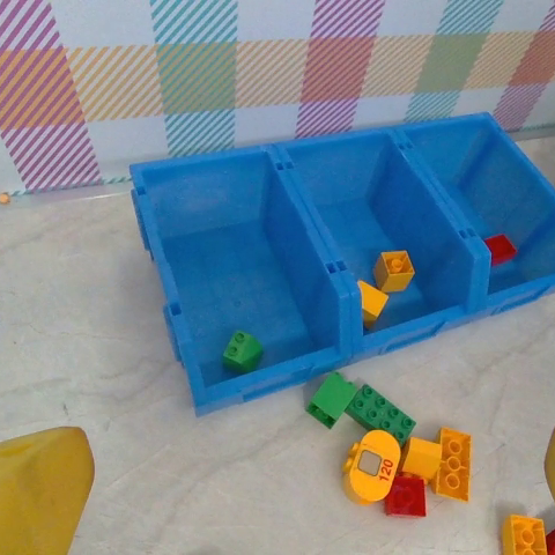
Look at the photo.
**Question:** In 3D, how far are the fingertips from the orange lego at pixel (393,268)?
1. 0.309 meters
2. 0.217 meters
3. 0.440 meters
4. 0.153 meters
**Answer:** 3

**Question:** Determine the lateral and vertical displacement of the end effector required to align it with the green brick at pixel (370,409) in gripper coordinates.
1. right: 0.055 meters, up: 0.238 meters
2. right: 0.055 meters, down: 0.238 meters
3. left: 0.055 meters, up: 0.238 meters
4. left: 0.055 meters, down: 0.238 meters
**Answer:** 2

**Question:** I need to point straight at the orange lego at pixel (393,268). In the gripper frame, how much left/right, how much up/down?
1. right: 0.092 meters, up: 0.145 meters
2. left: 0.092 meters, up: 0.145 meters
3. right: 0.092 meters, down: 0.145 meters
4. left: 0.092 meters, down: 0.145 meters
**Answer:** 3

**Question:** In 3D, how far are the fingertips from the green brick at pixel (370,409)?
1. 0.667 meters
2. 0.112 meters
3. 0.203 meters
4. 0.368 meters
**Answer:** 4

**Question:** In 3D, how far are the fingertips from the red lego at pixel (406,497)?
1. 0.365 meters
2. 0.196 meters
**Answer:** 1

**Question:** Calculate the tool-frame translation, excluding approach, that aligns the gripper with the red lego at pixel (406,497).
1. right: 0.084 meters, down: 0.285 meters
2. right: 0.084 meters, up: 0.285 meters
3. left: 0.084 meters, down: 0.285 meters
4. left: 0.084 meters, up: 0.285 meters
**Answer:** 1

